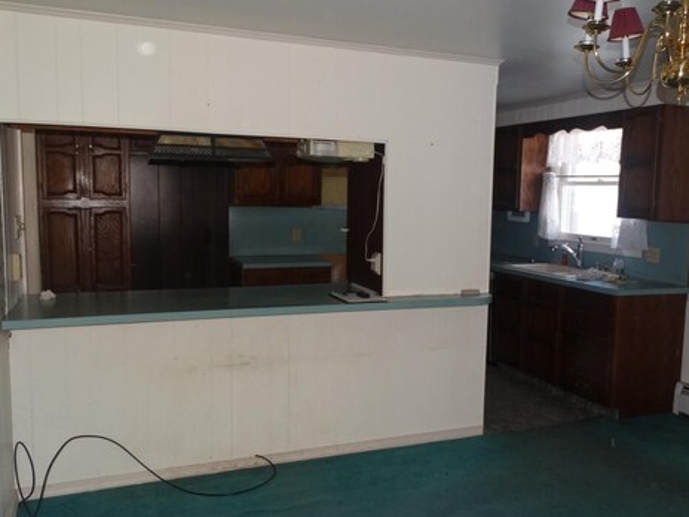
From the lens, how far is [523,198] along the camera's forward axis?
568 cm

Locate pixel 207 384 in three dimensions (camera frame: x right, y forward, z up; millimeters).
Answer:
(-703, 3412, -648)

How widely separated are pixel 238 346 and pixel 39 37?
171 centimetres

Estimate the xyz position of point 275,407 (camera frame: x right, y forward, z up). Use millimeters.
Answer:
(-369, 3543, -807)

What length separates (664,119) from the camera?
13.9 ft

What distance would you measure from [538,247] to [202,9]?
386 centimetres

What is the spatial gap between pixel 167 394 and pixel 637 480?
8.13ft

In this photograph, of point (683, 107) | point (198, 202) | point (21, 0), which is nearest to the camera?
point (21, 0)

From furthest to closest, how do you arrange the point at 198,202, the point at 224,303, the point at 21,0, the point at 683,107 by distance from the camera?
the point at 198,202
the point at 683,107
the point at 224,303
the point at 21,0

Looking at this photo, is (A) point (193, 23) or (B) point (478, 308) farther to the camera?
(B) point (478, 308)

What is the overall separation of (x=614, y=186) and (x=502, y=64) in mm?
1634

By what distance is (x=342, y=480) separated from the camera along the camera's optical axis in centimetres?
333

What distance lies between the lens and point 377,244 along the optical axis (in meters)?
3.78

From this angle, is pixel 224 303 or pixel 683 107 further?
pixel 683 107

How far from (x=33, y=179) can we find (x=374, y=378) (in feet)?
10.9

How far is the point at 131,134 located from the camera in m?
3.41

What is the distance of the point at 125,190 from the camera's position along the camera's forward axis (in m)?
5.53

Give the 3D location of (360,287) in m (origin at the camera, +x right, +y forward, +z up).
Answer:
(0.10, 3.92, -0.18)

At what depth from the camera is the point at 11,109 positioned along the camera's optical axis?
3005 millimetres

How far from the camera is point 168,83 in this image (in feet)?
10.5

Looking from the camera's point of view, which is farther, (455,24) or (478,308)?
(478,308)

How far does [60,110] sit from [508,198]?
3.91 m

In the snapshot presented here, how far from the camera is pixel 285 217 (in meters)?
6.27
